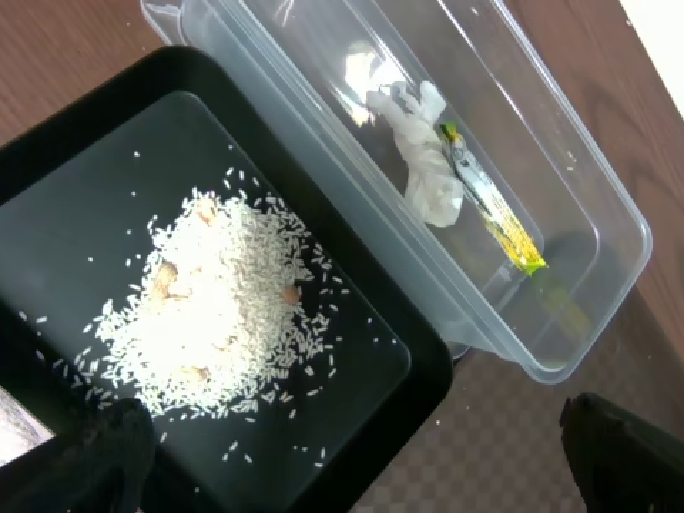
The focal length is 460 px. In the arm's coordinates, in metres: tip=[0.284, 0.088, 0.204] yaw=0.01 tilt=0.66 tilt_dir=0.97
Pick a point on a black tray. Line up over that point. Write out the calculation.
Black tray: pixel (42, 208)
Spot straight below the gripper: (213, 332)
Offset right in the image ≈ -0.095 m
Offset up in the image ≈ 0.071 m
Image right, in the arm's axes = (cos(yaw), sin(yaw)) = (cos(0.01), sin(0.01)) = (1.000, 0.010)
Image up, in the arm's axes = (-sin(yaw), cos(yaw)) = (-0.010, 1.000)
Move = offset right · image right + offset up · image up = -0.095 · (1.000, 0.010) + 0.071 · (-0.010, 1.000) = (-0.096, 0.070) m
Target = tip + move = (0.284, 0.088) + (-0.096, 0.070) = (0.188, 0.158) m
Length of the move = √((-0.096)² + 0.070²) = 0.119 m
Lined up before the move (within 0.02 m)? 0.119 ≥ 0.02, so no
